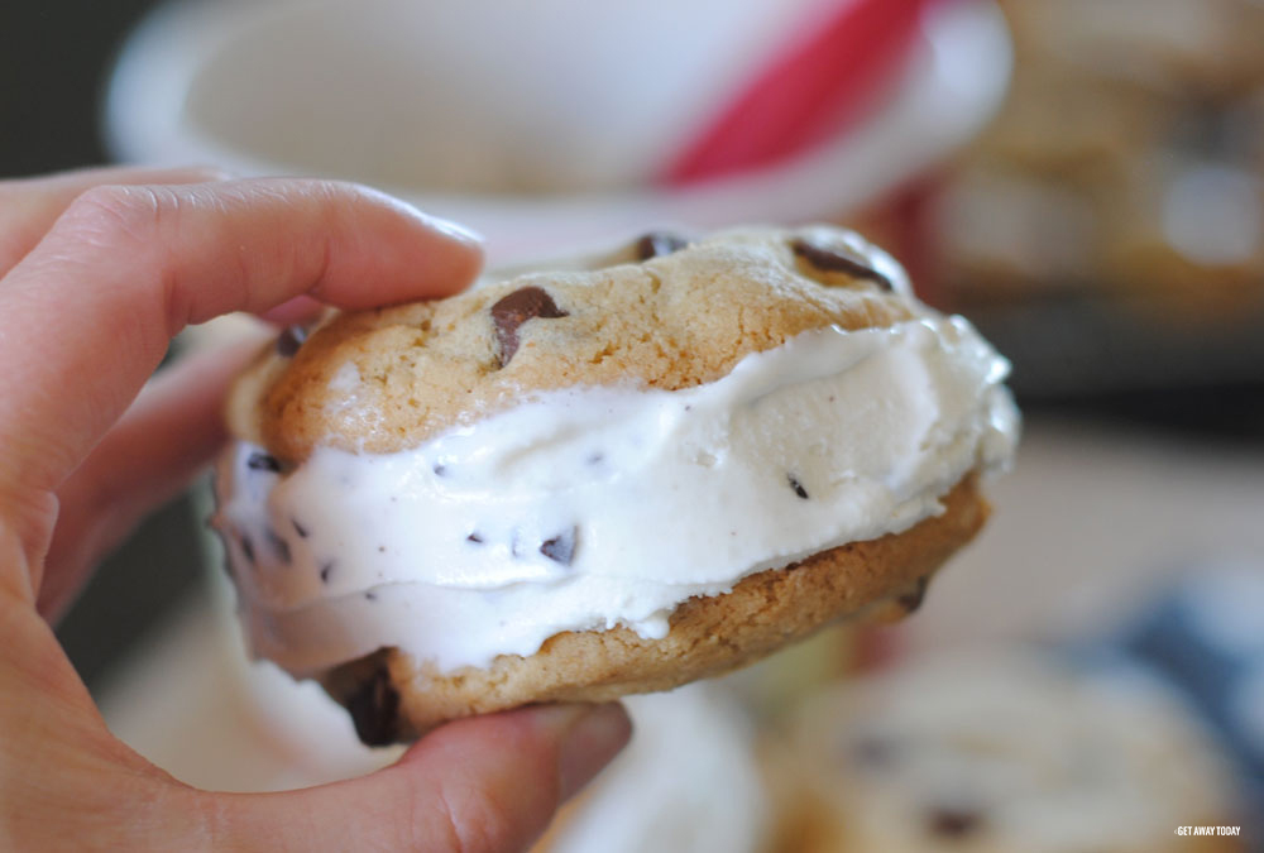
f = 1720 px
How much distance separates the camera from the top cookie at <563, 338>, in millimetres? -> Its depth is about 173 mm.
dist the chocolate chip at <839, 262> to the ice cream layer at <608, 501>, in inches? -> The distance is about 1.6 in.
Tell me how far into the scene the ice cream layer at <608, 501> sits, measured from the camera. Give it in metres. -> Maybe 0.172 m.
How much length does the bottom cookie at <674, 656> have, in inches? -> Best guess, 2.7 in.
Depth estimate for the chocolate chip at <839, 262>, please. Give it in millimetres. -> Close to 190 mm.
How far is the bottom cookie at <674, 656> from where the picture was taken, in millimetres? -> 178 mm, roughly.
